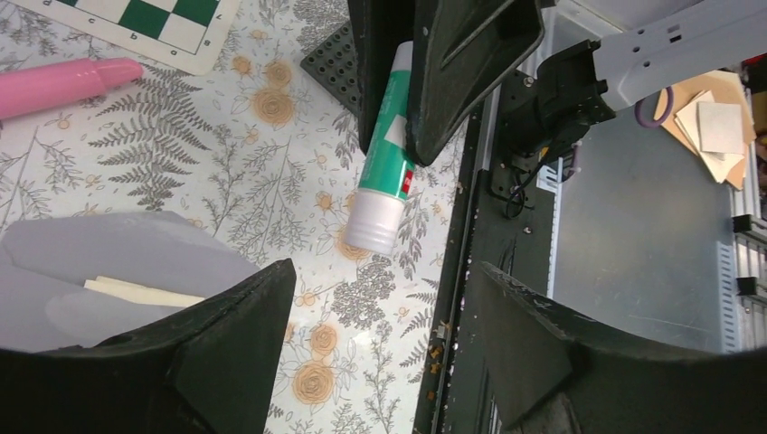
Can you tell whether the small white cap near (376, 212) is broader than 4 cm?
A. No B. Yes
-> A
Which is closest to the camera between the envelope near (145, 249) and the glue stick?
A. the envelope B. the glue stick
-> B
